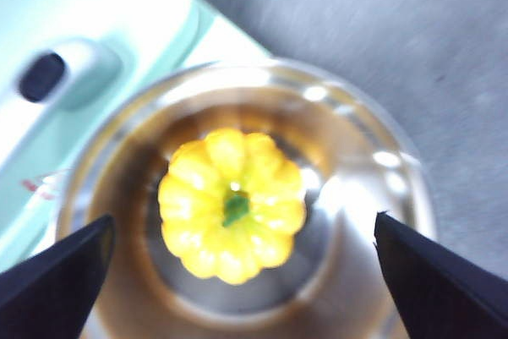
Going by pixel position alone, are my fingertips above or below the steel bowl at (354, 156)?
below
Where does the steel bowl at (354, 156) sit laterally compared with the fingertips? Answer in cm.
right 5
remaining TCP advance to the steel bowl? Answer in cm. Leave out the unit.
5
